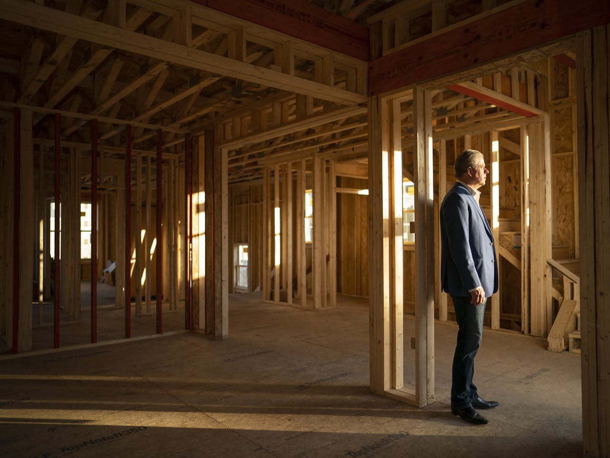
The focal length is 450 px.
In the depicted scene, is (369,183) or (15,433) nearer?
(15,433)

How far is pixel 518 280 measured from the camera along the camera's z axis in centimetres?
772

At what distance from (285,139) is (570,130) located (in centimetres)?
468

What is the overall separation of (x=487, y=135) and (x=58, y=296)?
7.16 meters

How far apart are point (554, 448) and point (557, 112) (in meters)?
6.22

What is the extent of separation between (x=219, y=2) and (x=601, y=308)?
3.11 m

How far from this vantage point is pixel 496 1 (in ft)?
10.2

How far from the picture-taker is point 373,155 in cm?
394

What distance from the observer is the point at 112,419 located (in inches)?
130

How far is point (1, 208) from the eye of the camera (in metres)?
6.49

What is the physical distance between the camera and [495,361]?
4847 millimetres

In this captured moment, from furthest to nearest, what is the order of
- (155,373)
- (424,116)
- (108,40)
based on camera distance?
1. (155,373)
2. (424,116)
3. (108,40)

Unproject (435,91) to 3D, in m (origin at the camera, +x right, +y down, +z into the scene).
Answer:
(1.09, -1.15, 3.74)

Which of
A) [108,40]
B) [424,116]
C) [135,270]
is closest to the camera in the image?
[108,40]

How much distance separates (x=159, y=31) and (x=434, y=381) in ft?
13.7

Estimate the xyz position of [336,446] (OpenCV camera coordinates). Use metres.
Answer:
(0.20, 1.38, 2.84)

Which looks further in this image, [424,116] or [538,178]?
[538,178]

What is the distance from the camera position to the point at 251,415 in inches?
133

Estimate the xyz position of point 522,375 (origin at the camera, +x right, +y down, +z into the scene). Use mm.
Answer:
(2104, 1417, 4364)

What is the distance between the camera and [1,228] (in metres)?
6.20

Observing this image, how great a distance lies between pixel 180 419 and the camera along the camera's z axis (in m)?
3.29

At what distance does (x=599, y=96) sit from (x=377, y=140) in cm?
168

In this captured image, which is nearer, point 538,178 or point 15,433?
point 15,433
